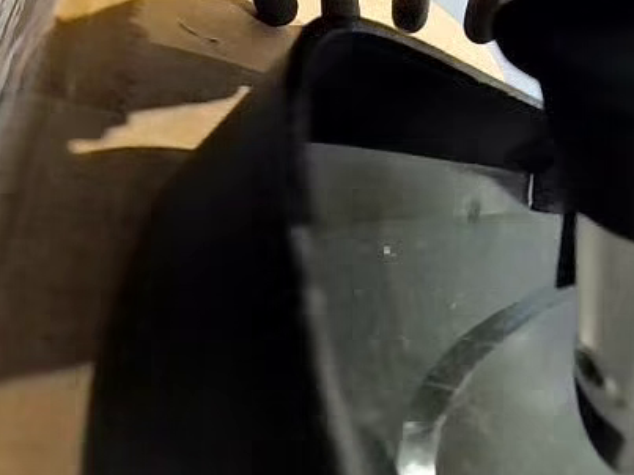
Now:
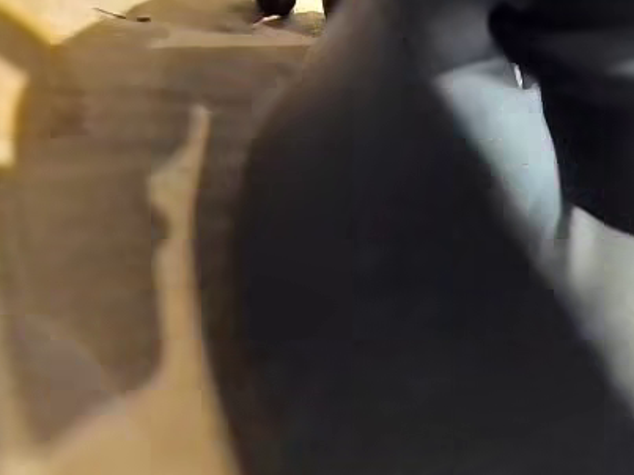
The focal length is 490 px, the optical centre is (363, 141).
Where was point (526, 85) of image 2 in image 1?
[451, 200]
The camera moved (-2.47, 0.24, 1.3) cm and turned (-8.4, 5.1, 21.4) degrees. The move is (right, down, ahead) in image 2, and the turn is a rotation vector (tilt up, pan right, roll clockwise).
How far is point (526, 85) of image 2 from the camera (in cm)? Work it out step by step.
Same point in image 1: (451, 200)
Lens distortion: small
Corrected for the turn = (451, 200) rotated by (8.4, -5.1, -21.4) degrees = (409, 102)
Disparity in x = 409 - 526 = -117 px
Pixels from centre = 409 - 363 = 46 px
Depth = (focal length * move right - pixels from centre * move ahead) / disparity = (490 * (-2.47) - 46 * 1.3) / (-117) = (-1210.3 - 59.8) / (-117) = -1270.1 / (-117) = 10.9 cm
